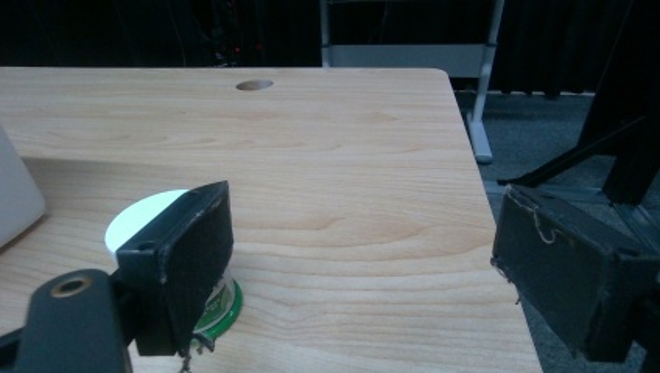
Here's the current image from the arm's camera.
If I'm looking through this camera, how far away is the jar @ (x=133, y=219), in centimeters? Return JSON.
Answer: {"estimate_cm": 13.0}
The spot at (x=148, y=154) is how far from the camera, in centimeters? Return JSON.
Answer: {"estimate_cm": 29.3}
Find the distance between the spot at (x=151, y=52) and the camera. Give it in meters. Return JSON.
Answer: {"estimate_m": 1.601}
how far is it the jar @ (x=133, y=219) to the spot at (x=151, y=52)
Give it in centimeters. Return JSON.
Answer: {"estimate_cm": 178.4}
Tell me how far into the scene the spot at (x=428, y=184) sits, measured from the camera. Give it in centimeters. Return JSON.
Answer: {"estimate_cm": 23.6}
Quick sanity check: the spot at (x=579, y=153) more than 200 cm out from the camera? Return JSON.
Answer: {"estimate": false}
